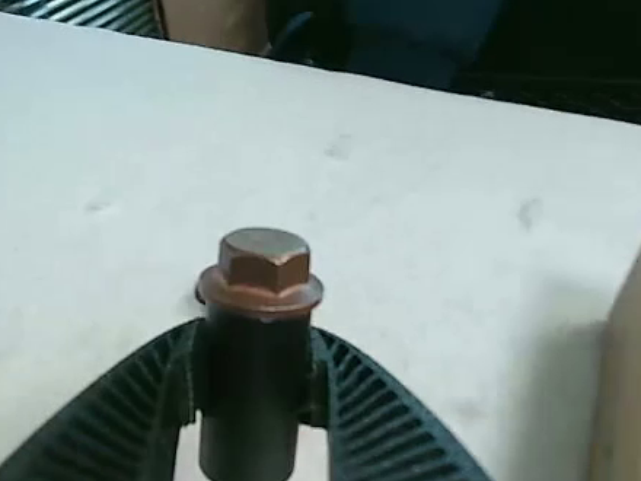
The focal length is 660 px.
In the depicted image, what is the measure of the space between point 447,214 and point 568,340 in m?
0.096

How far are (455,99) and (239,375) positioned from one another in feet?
1.263

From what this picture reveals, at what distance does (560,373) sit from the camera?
27.8 centimetres

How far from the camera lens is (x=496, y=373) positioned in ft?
0.904

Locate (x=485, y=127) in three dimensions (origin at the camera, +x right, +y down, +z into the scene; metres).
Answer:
(0.108, -0.074, 0.438)

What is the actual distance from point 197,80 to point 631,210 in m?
0.293

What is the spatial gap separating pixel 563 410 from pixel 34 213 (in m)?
0.266

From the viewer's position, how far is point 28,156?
1.242ft

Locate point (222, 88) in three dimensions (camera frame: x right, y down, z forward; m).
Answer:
(-0.070, -0.109, 0.464)

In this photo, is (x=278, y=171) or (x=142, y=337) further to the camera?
(x=278, y=171)

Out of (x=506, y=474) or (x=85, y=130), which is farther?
(x=85, y=130)

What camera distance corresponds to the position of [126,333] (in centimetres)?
27.7

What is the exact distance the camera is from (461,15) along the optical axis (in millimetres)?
480

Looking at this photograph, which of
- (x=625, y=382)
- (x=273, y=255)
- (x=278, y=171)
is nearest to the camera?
(x=273, y=255)

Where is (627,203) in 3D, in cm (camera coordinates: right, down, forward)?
(17.0, -2.1, 37.9)

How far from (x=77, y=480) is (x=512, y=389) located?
21.5 cm

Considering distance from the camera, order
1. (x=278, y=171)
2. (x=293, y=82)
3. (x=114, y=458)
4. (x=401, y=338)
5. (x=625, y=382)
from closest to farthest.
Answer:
(x=114, y=458)
(x=625, y=382)
(x=401, y=338)
(x=278, y=171)
(x=293, y=82)

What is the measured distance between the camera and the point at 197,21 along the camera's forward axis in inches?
59.89

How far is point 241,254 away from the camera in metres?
0.113

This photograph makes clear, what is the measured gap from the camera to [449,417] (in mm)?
257

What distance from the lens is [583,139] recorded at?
43.1 centimetres

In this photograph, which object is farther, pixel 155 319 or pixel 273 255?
pixel 155 319

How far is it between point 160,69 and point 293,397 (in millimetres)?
407
